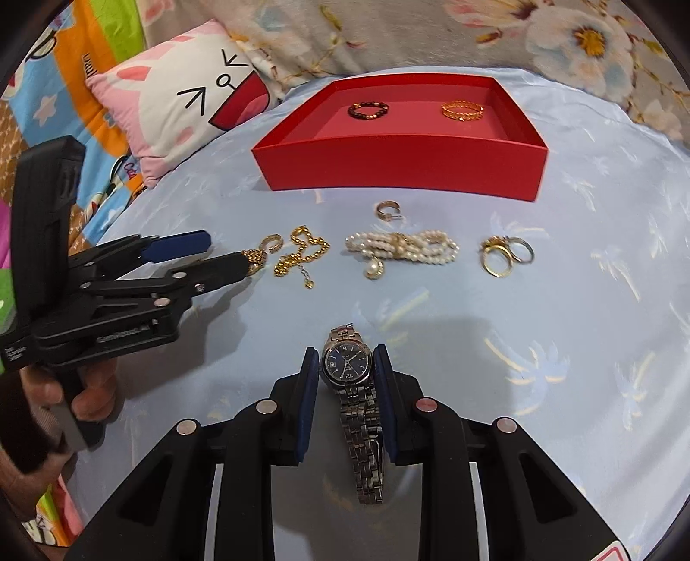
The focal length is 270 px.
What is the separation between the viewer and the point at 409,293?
146mm

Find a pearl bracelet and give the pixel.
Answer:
(401,248)

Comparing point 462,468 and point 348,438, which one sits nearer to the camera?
point 462,468

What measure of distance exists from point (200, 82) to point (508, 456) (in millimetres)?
642

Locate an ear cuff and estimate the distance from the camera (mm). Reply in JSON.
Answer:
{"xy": [388, 210], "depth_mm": 188}

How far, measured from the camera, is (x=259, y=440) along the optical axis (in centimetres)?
6.3

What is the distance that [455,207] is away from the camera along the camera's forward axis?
0.177 metres

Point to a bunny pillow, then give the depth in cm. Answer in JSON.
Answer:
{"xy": [190, 99], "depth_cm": 35.3}

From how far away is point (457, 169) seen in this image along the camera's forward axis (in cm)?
16.8

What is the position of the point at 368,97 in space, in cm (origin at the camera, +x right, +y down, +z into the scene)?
(3.3, -29.2, 32.7)

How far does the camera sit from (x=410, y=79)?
286 mm

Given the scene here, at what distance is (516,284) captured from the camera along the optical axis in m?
0.133

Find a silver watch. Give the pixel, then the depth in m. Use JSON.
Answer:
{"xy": [347, 365], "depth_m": 0.115}

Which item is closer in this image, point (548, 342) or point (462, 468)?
point (462, 468)

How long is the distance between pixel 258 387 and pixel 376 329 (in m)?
0.071

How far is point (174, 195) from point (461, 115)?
0.406 metres

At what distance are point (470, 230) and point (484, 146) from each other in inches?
2.40

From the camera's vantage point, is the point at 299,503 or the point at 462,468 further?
the point at 299,503

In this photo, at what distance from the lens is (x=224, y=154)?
0.353 meters

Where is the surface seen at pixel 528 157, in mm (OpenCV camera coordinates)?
(126, -92, 136)

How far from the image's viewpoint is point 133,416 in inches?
5.30
